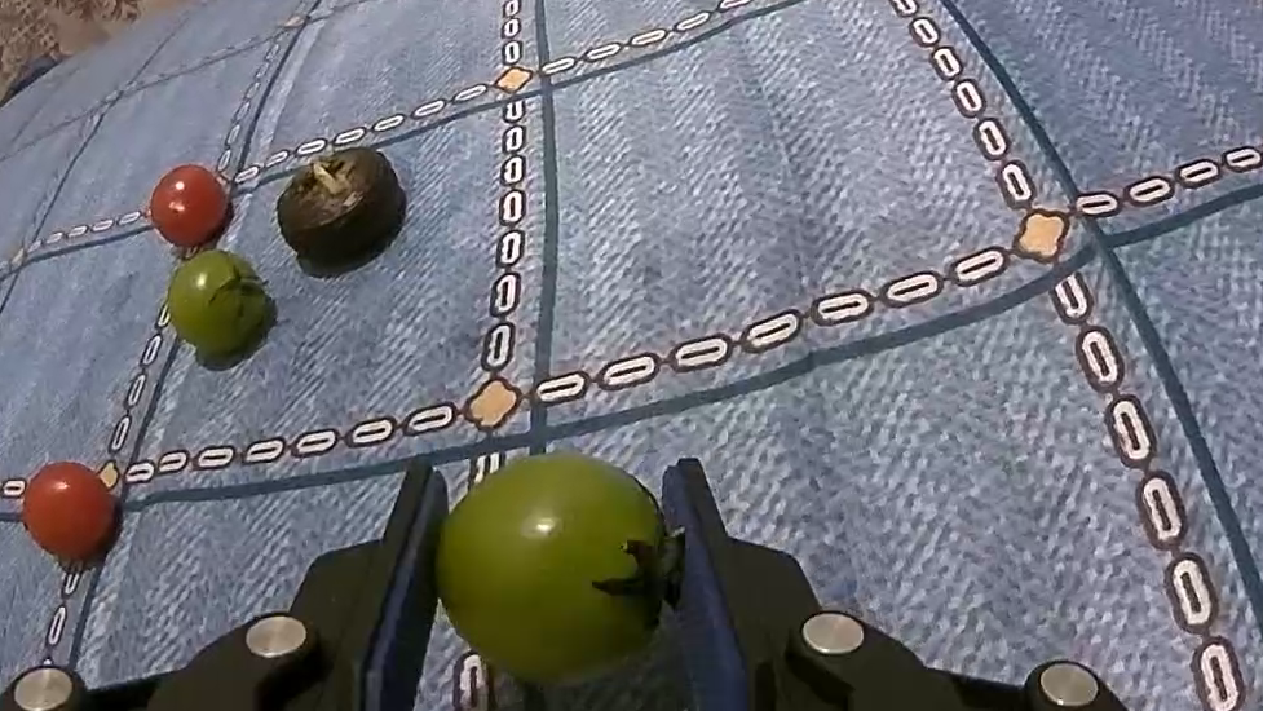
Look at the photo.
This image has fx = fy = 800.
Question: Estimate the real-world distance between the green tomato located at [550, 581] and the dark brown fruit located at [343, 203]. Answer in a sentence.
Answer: It comes to 14.6 cm.

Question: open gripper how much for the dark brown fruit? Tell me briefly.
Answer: Maybe 3.8 cm.

